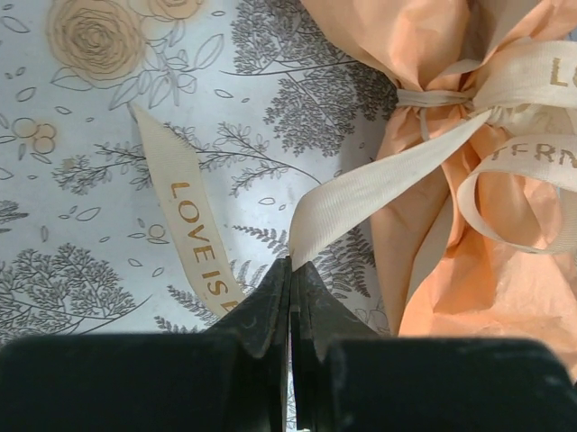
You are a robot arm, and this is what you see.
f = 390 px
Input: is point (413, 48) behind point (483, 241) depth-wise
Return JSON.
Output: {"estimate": false}
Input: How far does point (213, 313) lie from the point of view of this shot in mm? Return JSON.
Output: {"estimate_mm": 213}
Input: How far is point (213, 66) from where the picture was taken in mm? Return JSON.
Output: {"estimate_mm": 191}
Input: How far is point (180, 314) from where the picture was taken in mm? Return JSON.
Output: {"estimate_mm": 209}
